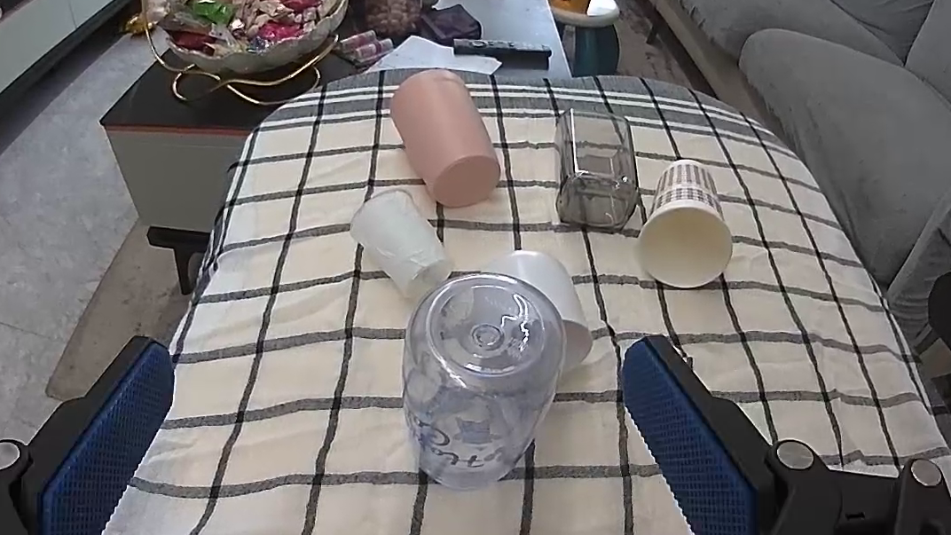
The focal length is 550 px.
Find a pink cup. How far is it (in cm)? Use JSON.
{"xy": [450, 150], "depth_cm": 41.4}
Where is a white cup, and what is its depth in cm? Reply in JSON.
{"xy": [687, 242], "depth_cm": 35.3}
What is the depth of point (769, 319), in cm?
33.9
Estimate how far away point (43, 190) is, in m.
1.243
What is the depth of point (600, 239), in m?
0.415
